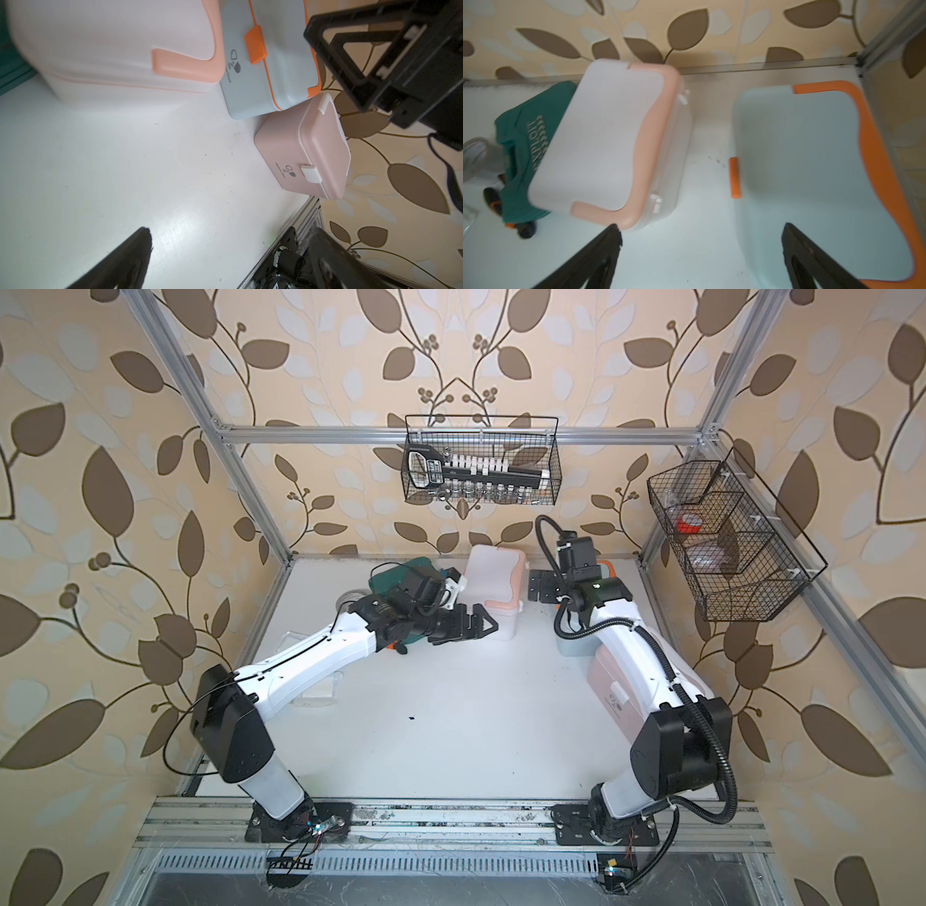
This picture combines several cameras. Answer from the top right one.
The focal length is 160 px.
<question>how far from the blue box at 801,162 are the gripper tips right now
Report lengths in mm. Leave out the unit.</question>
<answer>142</answer>
